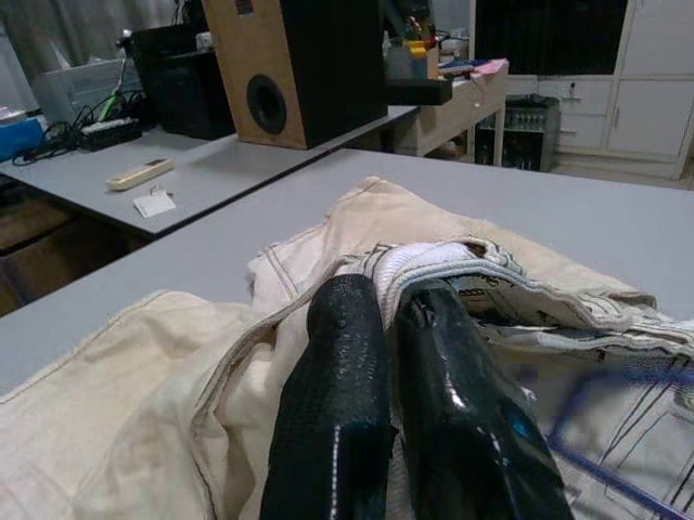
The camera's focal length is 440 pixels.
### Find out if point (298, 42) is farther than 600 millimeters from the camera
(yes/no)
Yes

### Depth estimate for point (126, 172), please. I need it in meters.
~0.827 meters

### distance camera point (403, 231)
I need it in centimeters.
~49.3 centimeters

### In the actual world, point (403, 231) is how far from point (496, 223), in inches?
~4.3 inches

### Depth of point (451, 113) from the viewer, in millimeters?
~1141 millimeters

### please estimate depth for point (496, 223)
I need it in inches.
~20.1 inches

